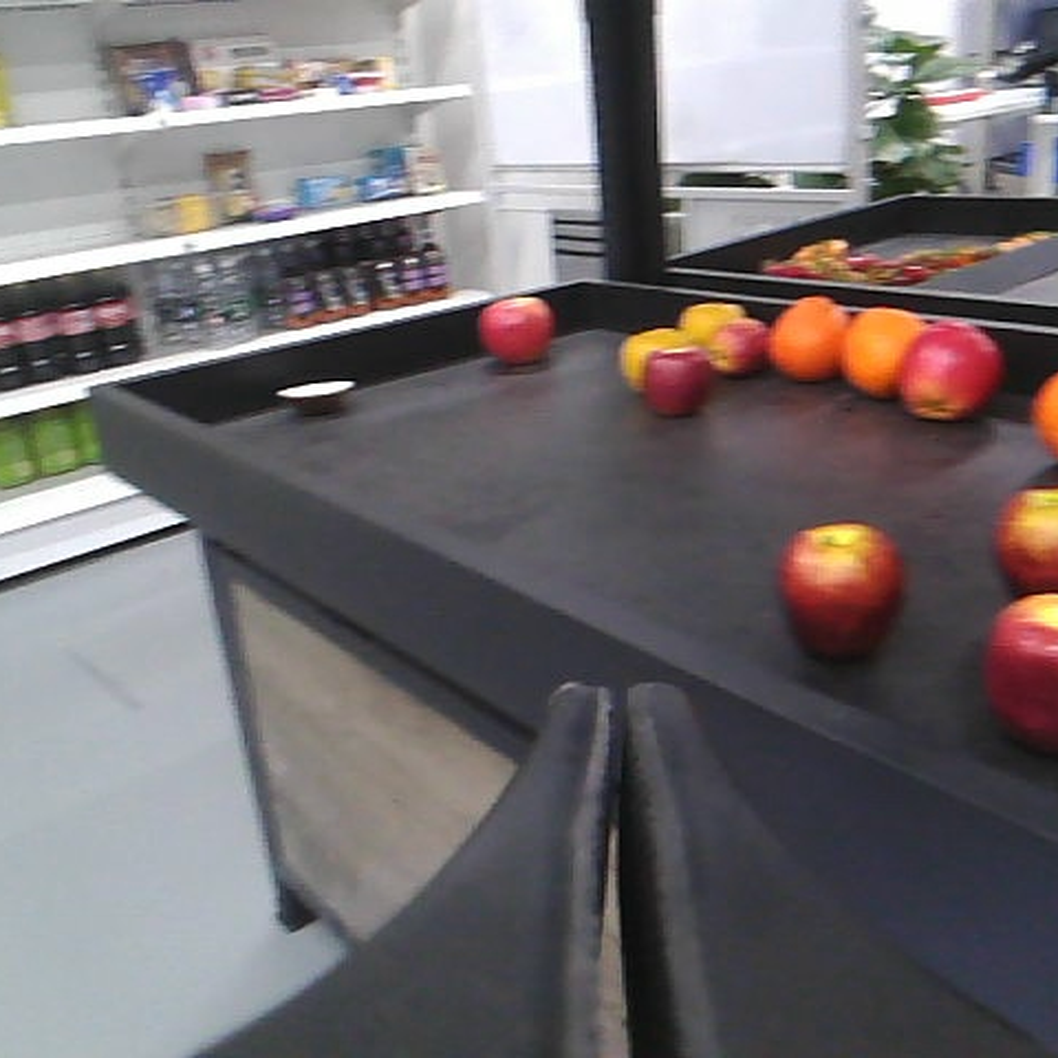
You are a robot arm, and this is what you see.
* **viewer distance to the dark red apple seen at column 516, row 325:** 1.429 m.
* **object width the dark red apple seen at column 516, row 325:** 0.096 m.
